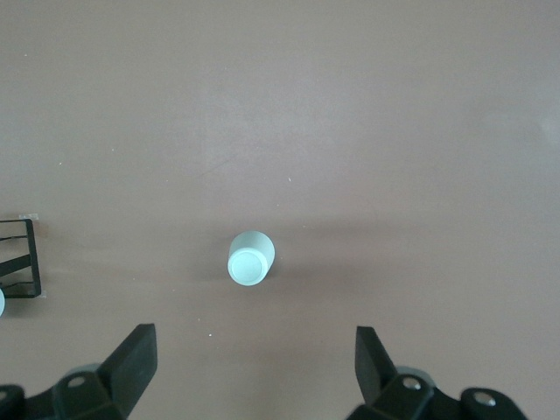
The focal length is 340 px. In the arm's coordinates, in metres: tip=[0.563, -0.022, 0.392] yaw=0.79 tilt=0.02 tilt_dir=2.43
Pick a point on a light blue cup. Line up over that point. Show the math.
Light blue cup: pixel (251, 249)
Going straight down, the gripper lands at: (273, 225)
Offset right in the image ≈ -0.030 m
Offset up in the image ≈ -0.022 m
Image right, in the arm's axes = (cos(yaw), sin(yaw)) = (cos(0.79), sin(0.79)) = (0.704, 0.710)
Image up, in the arm's axes = (-sin(yaw), cos(yaw)) = (-0.710, 0.704)
Move = offset right × image right + offset up × image up = -0.030 × (0.704, 0.710) + (-0.022) × (-0.710, 0.704) = (-0.005, -0.037) m
Target = tip + move = (0.563, -0.022) + (-0.005, -0.037) = (0.558, -0.059) m
Length of the move = √((-0.005)² + (-0.037)²) = 0.037 m
Already lined up (within 0.02 m)? 0.037 ≥ 0.02, so no
